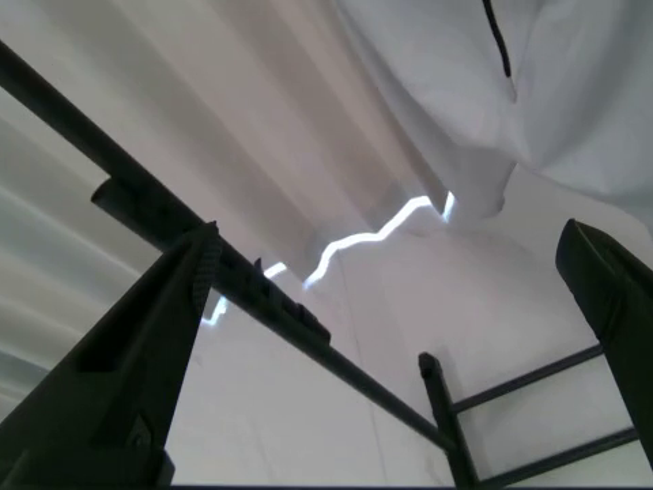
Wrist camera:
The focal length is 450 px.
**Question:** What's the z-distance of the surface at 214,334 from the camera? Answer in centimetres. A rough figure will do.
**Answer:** 136 centimetres

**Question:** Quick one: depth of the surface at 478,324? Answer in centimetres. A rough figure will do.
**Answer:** 90 centimetres

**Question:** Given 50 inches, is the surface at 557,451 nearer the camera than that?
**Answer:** yes

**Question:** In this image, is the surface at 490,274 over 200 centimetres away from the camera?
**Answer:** no

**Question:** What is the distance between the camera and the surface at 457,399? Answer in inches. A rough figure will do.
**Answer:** 33 inches

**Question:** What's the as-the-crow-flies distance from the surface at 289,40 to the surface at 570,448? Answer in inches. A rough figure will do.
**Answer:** 35 inches

